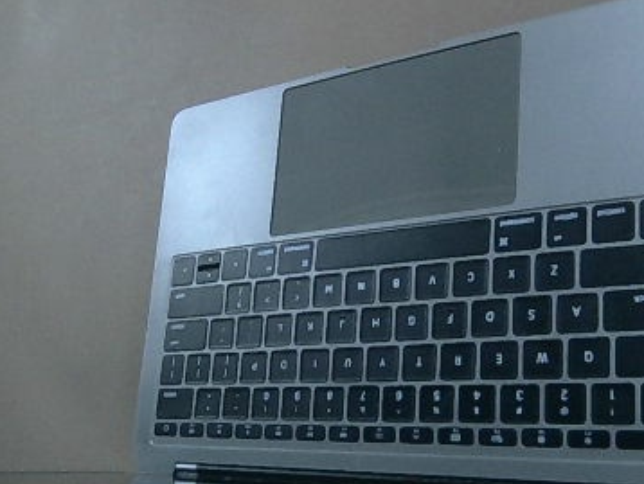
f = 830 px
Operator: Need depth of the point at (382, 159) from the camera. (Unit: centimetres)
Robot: around 41.4 centimetres
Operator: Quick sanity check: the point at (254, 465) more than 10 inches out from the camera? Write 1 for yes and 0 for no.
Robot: 1
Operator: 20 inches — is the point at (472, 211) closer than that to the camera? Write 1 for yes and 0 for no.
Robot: 1
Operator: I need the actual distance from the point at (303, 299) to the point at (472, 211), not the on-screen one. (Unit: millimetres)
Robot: around 96 millimetres
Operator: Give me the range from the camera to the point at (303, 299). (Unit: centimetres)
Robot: around 41.6 centimetres
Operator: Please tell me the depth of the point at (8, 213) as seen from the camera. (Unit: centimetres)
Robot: around 59.4 centimetres
